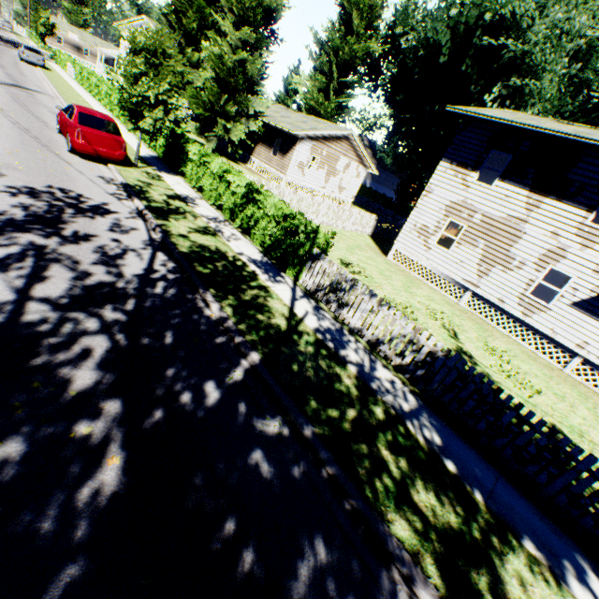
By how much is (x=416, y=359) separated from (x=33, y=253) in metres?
8.27

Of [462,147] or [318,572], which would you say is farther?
[462,147]

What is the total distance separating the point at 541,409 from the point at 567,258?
24.7ft

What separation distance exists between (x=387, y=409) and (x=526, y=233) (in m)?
12.7

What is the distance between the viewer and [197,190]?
14.7 meters

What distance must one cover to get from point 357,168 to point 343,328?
1089 inches

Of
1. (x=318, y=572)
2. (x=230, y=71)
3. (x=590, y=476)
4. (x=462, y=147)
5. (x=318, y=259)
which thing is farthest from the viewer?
(x=230, y=71)

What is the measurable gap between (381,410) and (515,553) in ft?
8.39

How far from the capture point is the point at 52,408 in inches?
139

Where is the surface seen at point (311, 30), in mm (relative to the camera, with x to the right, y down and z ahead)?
(1118, -25718, 28625)

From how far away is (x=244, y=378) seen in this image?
17.0 feet

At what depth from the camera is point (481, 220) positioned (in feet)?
48.8

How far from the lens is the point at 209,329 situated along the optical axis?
19.4ft

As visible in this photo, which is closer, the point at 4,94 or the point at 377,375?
the point at 377,375

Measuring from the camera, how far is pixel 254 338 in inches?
239

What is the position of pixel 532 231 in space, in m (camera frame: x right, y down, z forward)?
(10.47, -3.05, 13.48)

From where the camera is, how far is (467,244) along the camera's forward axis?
15.4 metres

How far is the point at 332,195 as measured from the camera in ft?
103

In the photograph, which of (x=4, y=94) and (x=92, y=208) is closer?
(x=92, y=208)

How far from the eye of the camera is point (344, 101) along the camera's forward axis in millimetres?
31219

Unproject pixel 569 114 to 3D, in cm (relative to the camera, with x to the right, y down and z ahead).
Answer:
(2440, -1670, 2706)

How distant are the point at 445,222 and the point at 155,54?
14990 mm

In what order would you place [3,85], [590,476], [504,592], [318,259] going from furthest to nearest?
[3,85] → [318,259] → [590,476] → [504,592]
